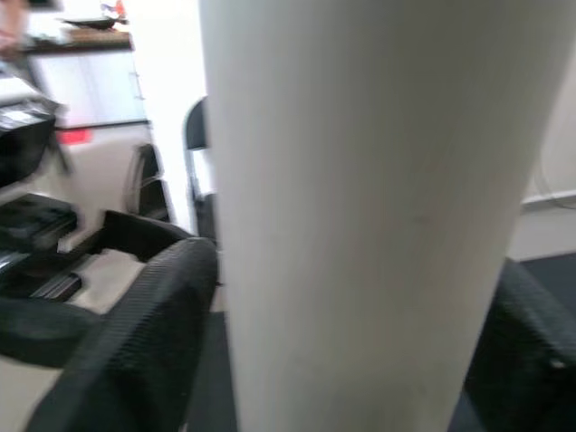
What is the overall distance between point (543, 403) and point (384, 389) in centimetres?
2.5

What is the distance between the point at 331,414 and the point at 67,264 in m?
0.164

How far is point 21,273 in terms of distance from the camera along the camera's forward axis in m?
0.165

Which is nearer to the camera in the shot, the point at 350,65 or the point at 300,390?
the point at 350,65

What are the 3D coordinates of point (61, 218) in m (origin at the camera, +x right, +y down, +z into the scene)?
(-0.110, 0.001, 0.178)

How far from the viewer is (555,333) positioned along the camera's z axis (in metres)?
0.059

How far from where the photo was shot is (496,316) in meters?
0.068

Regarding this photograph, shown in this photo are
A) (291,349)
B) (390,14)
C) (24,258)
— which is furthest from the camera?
(24,258)

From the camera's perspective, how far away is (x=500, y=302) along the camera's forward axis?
0.067 meters

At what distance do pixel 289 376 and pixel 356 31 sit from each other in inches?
2.14

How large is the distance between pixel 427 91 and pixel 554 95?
20 mm

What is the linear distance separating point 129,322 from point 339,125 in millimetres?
46

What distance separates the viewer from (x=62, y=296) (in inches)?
6.80

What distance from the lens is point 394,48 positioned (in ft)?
0.135

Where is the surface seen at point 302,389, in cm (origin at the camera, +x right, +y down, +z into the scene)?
(0.2, 3.0, 6.5)

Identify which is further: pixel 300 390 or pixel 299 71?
pixel 300 390

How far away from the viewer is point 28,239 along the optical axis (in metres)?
0.163

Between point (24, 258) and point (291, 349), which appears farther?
point (24, 258)

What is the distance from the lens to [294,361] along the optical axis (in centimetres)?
6.2

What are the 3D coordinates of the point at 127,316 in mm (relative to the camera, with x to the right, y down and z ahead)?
(-27, 17, 62)

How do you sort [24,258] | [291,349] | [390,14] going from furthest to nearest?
[24,258] > [291,349] > [390,14]

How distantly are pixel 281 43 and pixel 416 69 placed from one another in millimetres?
16

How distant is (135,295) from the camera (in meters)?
0.066
